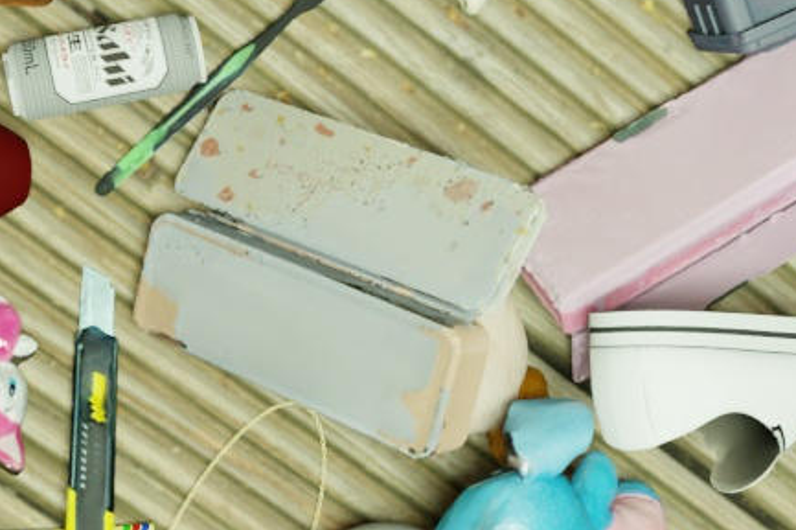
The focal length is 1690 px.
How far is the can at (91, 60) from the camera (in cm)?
93.2
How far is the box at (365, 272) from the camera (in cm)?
90.5
